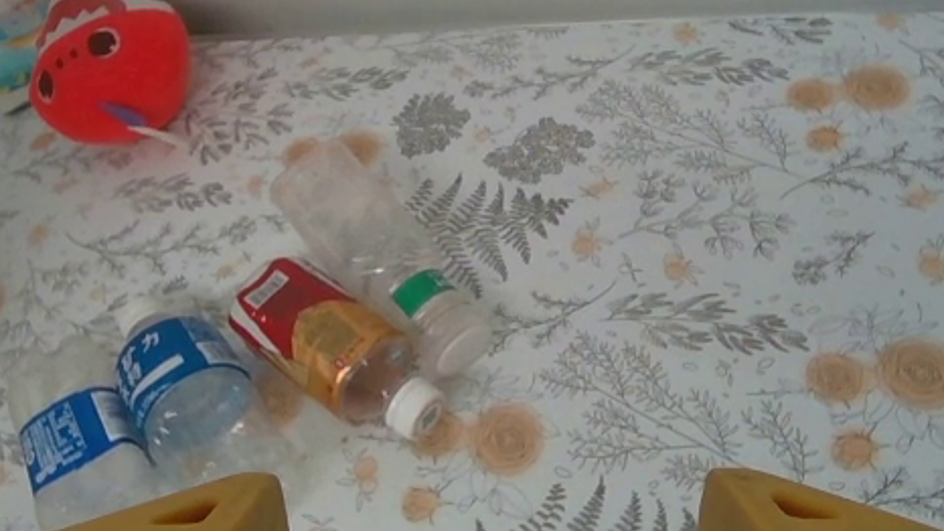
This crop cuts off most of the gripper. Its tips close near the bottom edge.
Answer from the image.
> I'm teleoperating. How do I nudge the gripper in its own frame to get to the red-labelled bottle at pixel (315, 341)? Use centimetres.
9.3 cm left / 17.4 cm down / 28.5 cm forward
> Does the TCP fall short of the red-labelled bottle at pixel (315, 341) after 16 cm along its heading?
Yep
